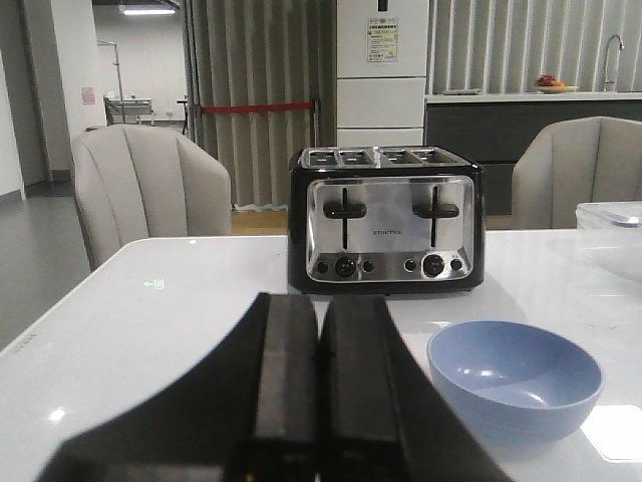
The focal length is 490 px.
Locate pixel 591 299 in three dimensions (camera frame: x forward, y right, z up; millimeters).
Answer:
(639, 347, -104)

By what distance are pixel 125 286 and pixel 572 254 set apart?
2.282 ft

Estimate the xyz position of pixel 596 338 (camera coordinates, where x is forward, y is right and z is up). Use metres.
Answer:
(0.544, 0.301, -0.132)

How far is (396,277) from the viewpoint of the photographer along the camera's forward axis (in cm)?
64.3

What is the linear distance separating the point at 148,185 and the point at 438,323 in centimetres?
128.2

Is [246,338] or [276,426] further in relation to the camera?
[246,338]

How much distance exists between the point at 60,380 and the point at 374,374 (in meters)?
0.498

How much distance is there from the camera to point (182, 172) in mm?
1657

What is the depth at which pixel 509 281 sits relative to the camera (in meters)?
0.700

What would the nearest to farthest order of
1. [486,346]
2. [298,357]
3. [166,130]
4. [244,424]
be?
[244,424] < [298,357] < [486,346] < [166,130]

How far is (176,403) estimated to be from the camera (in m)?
0.073

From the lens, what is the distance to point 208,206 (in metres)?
1.673

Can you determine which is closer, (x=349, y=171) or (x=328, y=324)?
(x=328, y=324)

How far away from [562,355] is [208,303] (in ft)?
1.384

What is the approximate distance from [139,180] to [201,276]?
988mm

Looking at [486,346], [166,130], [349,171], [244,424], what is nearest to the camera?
[244,424]

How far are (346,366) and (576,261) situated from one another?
79.0 centimetres

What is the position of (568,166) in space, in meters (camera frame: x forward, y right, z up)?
(1.652, 0.821, 0.175)

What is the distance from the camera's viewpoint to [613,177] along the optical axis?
5.247 ft

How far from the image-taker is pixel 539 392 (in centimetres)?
43.6

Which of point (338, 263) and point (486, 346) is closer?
point (486, 346)

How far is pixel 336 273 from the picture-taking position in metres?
0.642

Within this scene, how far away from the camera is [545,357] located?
0.445 m
